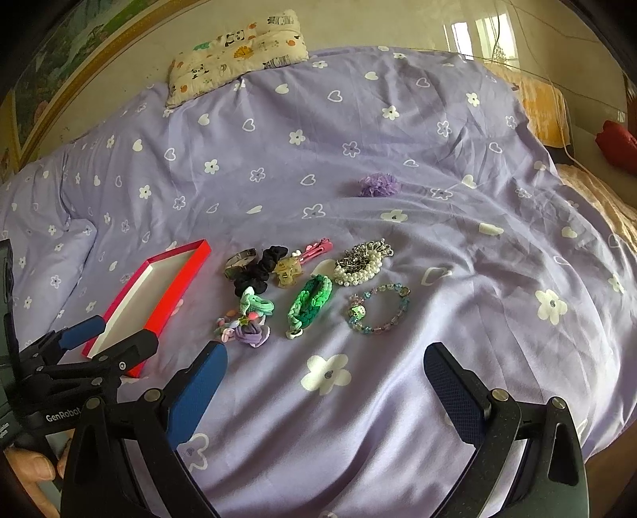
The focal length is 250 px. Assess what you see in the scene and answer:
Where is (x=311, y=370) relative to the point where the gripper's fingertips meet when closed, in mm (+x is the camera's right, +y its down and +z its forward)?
(-11, 46, 66)

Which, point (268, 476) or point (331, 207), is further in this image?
point (331, 207)

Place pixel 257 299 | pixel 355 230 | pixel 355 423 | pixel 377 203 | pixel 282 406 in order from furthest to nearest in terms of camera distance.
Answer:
pixel 377 203, pixel 355 230, pixel 257 299, pixel 282 406, pixel 355 423

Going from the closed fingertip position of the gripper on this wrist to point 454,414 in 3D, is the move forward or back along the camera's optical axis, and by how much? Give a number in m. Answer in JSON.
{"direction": "back", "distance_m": 0.055}

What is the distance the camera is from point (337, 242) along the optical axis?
35.1 centimetres

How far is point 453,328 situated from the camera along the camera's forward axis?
198mm

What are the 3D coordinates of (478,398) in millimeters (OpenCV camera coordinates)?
(53, 43, 63)

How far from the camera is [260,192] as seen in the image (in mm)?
548

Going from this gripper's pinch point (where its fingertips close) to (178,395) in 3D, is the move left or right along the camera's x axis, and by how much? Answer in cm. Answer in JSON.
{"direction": "left", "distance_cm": 5.0}

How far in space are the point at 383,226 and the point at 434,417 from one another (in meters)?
0.259

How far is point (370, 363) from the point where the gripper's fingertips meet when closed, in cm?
8.0

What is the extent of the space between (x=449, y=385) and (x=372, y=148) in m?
0.575

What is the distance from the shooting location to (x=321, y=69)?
498 mm

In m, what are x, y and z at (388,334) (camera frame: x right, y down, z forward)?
(0.059, 0.055, 0.212)

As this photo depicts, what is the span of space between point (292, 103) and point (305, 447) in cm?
67.8

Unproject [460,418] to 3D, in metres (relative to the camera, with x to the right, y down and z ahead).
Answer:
(0.051, 0.054, 0.069)

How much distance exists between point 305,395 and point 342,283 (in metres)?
0.138

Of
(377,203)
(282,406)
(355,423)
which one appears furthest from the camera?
(377,203)

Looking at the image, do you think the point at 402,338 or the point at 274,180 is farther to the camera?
the point at 274,180

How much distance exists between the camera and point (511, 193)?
1.372ft

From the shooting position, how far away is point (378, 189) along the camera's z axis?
0.417 meters

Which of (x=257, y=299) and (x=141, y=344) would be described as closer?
(x=141, y=344)

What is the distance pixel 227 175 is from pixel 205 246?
0.890ft

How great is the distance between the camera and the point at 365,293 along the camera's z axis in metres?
0.259

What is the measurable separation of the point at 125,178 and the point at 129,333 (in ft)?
1.777

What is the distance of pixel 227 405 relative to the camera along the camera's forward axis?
17.9cm

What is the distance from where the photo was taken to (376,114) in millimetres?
496
